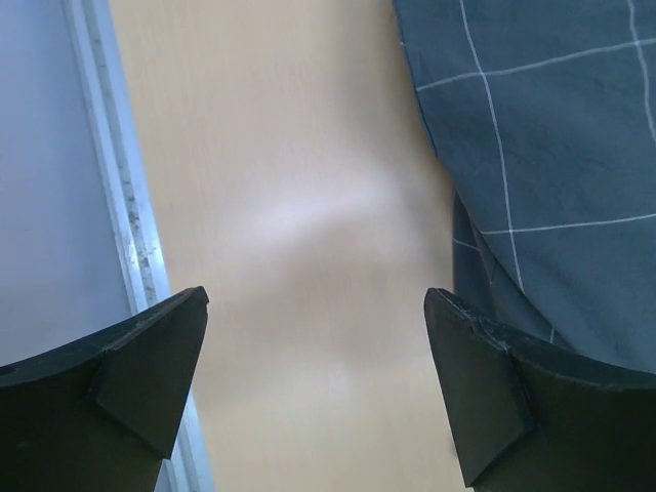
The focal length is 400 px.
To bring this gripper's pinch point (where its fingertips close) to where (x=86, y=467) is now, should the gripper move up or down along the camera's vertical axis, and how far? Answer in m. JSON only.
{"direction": "down", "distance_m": 0.026}

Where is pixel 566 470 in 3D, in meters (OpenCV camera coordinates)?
(0.039, 0.037, 0.066)

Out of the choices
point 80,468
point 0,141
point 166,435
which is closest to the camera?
point 80,468

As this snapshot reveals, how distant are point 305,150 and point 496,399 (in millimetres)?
249

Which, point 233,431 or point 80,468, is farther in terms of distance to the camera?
point 233,431

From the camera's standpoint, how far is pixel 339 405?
316mm

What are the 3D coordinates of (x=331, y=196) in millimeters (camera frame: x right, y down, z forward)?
(1, -42, 306)

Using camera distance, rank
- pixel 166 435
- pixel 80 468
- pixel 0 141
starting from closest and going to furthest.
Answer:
pixel 80 468 < pixel 166 435 < pixel 0 141

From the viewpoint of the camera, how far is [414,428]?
1.043 feet

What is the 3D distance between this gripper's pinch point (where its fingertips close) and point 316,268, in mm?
160

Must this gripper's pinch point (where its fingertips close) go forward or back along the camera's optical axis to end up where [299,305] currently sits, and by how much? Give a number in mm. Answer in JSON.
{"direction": "forward", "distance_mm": 162}

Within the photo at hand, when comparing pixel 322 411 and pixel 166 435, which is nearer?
pixel 166 435

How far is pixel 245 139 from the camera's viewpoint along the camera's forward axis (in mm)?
304

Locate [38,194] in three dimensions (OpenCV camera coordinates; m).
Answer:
(-0.200, -0.039, 0.272)

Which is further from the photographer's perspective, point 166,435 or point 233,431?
point 233,431

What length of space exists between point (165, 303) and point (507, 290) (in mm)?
205

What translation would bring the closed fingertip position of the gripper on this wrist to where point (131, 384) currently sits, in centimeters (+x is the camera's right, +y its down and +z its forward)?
(-4.1, 1.5, -5.6)

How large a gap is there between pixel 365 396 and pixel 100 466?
0.255 meters

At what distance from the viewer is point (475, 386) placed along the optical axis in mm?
100

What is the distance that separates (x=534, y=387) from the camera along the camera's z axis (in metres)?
0.071

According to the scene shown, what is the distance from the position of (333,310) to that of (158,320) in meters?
0.210

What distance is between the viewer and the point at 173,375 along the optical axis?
11.8 centimetres

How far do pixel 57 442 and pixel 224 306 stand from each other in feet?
0.806

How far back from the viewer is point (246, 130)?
30.3 centimetres

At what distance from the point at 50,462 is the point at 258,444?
27.4 centimetres

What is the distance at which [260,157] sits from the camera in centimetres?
30.4

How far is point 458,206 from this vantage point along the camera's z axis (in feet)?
0.962
